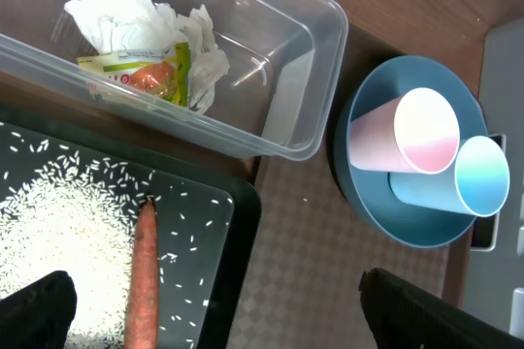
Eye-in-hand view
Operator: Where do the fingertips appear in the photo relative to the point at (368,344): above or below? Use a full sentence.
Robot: In the photo, the fingertips are above the point at (368,344).
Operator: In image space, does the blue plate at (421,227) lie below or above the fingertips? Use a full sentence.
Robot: The blue plate at (421,227) appears above the fingertips in the shot.
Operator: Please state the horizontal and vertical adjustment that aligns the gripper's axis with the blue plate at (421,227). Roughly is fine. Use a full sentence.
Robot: To line the gripper up with the blue plate at (421,227) in its own frame, it should move 0.23 m right and 0.13 m down.
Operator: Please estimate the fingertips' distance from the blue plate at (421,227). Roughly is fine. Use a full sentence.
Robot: The straight-line distance between the gripper tips and the blue plate at (421,227) is 0.34 m.
